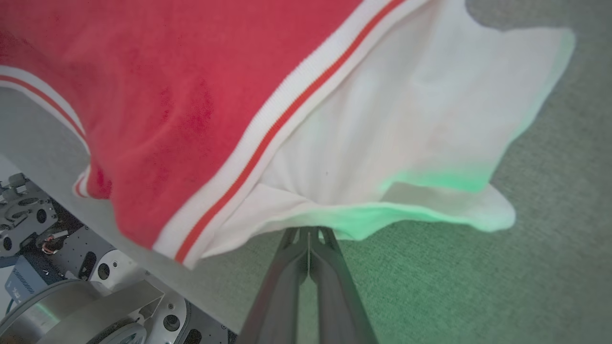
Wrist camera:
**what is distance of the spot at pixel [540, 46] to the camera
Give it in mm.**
Looks like 105 millimetres.

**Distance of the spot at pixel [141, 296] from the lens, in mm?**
Roughly 306 millimetres.

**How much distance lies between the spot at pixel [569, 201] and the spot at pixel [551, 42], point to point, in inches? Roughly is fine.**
That's roughly 3 inches.

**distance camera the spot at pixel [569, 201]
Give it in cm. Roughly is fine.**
Estimated at 10 centimetres.

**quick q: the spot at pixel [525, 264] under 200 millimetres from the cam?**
Yes.

